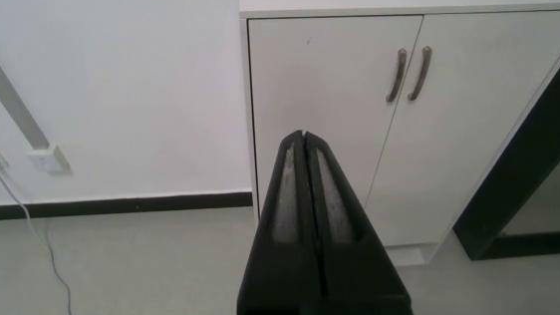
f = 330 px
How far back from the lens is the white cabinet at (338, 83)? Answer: Approx. 54.6 cm
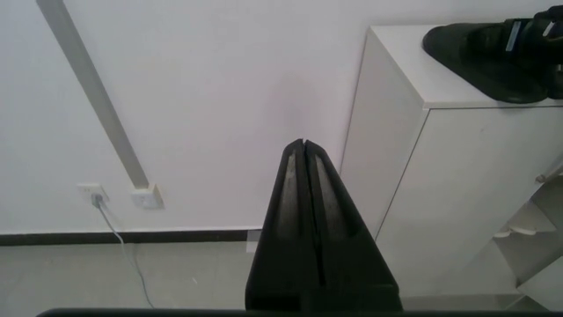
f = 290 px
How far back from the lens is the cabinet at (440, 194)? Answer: Approx. 49.1 cm
